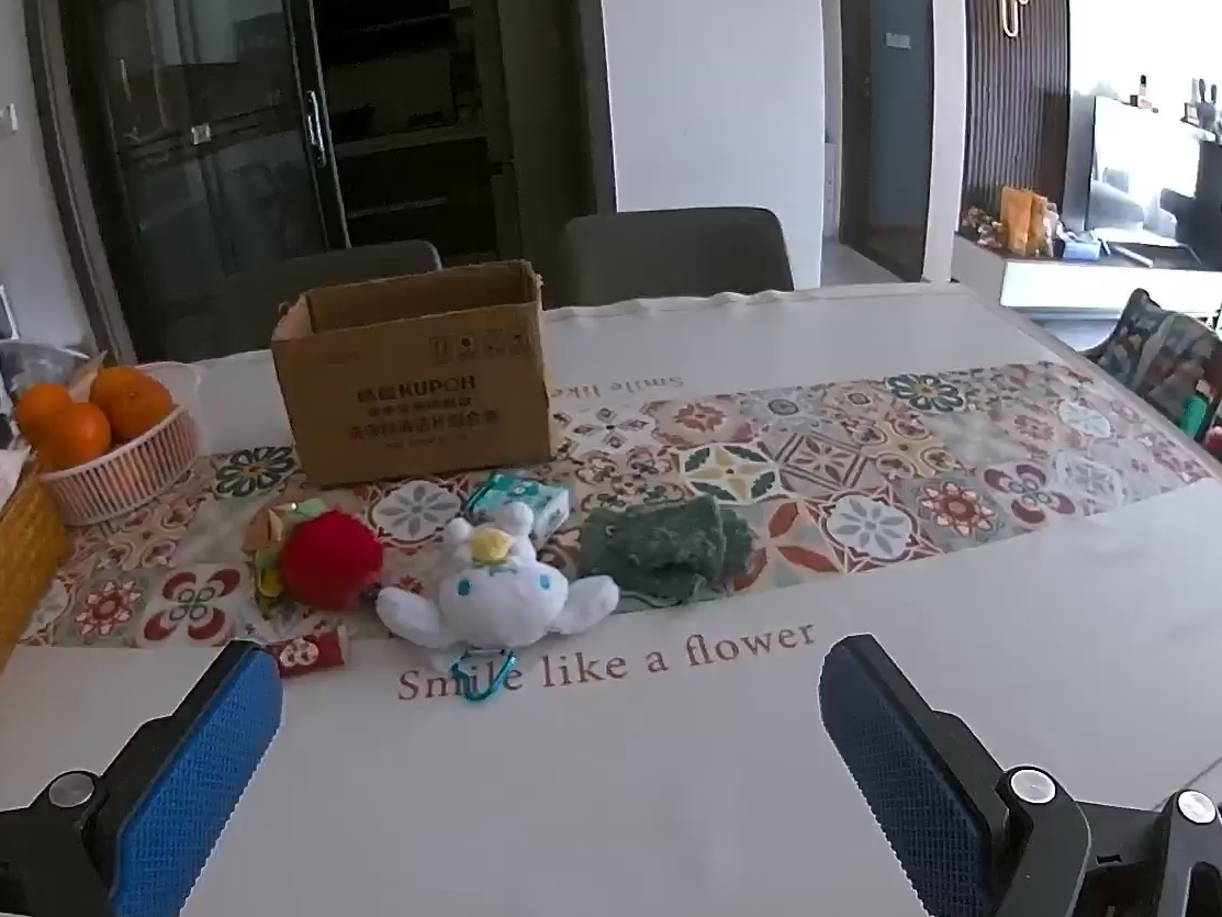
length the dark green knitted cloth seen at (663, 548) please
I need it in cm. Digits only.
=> 13
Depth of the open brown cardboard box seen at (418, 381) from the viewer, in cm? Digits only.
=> 56
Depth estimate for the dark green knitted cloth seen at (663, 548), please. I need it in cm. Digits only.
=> 46
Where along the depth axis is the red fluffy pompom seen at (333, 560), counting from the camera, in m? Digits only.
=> 0.46
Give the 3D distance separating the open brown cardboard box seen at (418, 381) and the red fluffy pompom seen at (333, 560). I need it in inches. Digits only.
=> 7
